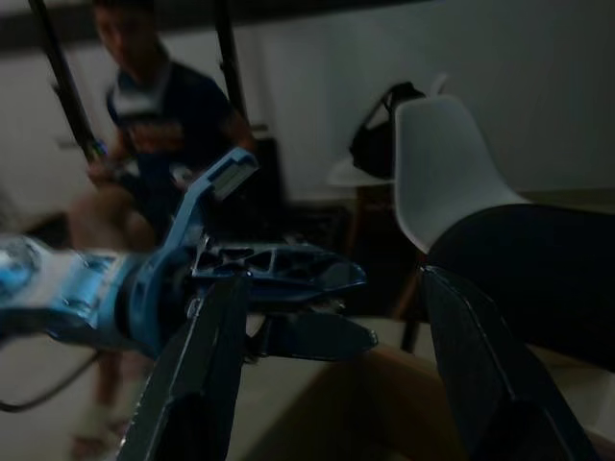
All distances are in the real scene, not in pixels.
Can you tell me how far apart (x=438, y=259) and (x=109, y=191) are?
3.093ft

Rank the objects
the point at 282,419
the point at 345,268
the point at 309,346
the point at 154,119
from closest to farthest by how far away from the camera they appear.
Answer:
the point at 345,268
the point at 309,346
the point at 282,419
the point at 154,119

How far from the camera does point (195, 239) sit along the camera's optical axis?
22.7 cm

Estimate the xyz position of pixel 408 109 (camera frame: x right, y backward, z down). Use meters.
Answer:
(0.287, -1.076, -0.319)

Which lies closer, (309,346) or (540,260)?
(309,346)

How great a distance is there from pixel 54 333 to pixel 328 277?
0.577 feet

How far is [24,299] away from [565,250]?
0.515 meters

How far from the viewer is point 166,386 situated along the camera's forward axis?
6.8cm

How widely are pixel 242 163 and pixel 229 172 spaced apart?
0.010 metres

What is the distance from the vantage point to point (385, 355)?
1.530ft

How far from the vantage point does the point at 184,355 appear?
74 mm

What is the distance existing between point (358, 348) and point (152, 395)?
0.163 metres

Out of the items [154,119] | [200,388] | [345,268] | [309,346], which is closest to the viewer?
[200,388]

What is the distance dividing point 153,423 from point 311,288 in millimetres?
110

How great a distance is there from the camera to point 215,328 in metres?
0.080

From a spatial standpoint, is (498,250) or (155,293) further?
(498,250)

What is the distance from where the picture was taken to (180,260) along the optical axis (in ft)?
0.698

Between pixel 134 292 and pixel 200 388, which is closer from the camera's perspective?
pixel 200 388

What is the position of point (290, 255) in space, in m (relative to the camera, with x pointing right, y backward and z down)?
(-0.007, -0.178, 0.014)

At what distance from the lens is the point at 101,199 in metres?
1.054

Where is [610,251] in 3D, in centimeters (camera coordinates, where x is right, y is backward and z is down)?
(33.5, -42.3, 2.9)

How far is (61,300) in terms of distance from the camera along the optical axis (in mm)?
218

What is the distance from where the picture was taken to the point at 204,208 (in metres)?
0.238
